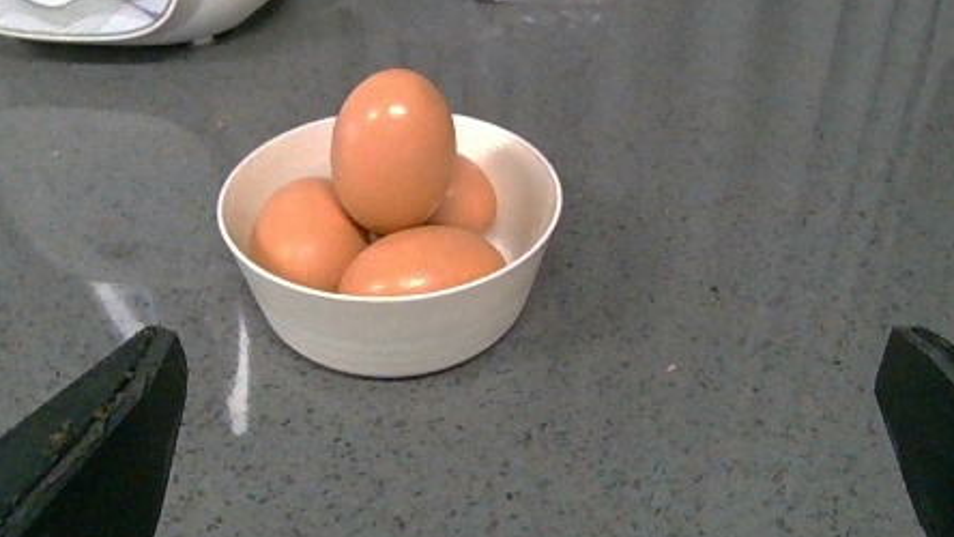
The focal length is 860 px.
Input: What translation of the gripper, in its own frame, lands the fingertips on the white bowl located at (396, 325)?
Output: Left 0.023 m, down 0.101 m, forward 0.121 m.
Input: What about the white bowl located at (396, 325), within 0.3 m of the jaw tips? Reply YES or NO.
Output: YES.
